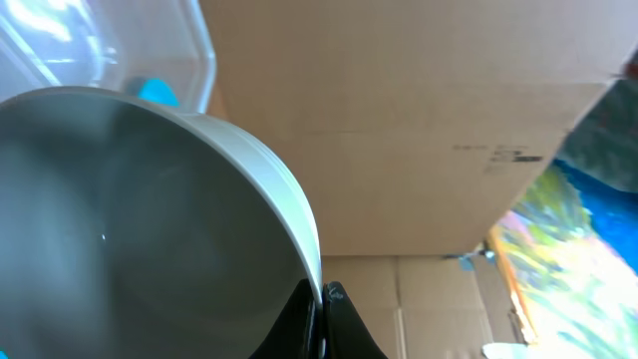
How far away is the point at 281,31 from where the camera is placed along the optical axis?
22.13 inches

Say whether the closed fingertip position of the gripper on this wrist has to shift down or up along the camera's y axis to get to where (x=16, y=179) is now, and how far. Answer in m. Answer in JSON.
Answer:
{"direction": "up", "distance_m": 0.034}

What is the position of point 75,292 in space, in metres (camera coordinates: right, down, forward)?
(-0.094, 0.043, 0.122)

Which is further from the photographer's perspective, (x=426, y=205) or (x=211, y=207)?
(x=426, y=205)

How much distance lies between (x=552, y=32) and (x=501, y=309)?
987 millimetres

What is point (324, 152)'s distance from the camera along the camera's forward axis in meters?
0.802

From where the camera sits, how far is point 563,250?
1304 millimetres

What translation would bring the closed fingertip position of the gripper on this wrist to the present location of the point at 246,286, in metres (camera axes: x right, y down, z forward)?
(-0.031, 0.012, 0.044)

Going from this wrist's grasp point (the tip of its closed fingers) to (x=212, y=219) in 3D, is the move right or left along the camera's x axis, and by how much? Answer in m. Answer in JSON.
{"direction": "left", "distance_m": 0.045}

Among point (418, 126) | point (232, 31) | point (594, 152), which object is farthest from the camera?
point (594, 152)

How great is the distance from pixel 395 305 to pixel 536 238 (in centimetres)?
68.4

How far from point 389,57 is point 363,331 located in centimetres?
60.1

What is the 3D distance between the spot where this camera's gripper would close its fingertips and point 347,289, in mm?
1181

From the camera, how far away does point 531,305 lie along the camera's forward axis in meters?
1.191

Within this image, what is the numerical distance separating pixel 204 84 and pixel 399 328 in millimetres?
1097

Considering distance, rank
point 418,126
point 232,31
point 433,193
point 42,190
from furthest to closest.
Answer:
point 433,193 > point 418,126 > point 232,31 > point 42,190

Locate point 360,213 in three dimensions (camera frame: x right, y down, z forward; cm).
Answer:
(12.6, 10.4, 102.4)

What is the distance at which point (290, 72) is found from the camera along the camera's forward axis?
62.6cm

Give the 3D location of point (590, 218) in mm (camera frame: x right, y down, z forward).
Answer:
(1163, 164, 1377)

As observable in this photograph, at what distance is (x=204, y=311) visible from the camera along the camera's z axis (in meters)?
0.142

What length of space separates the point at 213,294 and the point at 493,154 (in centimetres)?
81.2

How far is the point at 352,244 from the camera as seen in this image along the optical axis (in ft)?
3.917

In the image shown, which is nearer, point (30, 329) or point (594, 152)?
point (30, 329)

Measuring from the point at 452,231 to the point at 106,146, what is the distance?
113.5cm

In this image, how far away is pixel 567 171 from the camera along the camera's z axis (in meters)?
1.514

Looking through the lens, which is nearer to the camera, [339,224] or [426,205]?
[426,205]

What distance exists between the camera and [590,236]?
1.332 metres
